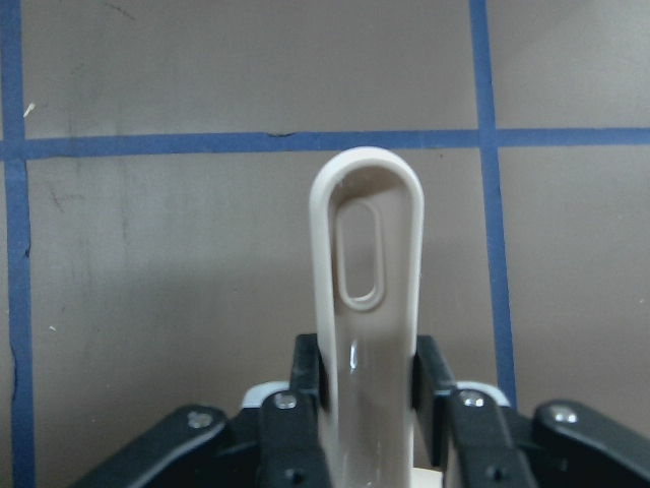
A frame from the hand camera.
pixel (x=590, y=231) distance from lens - 10.1 inches
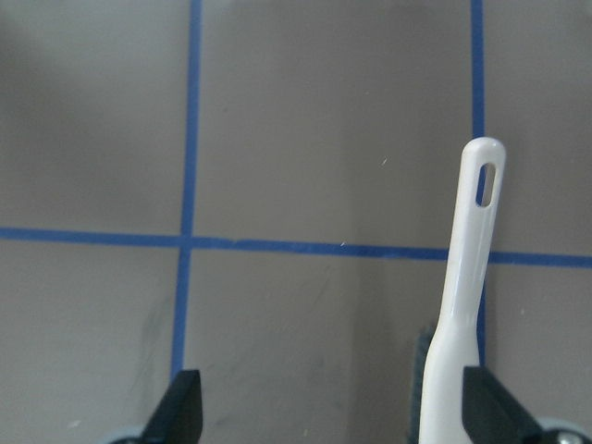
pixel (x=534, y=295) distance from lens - 13.2 inches
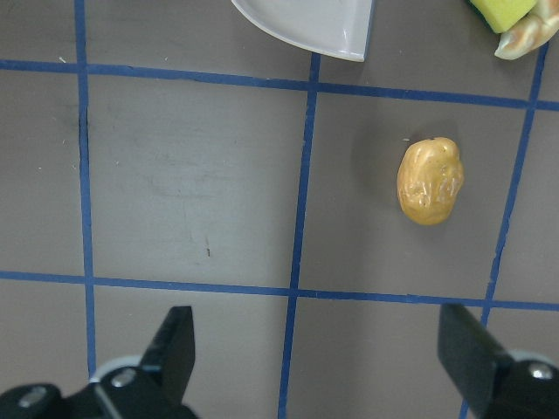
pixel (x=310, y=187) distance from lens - 17.9 inches
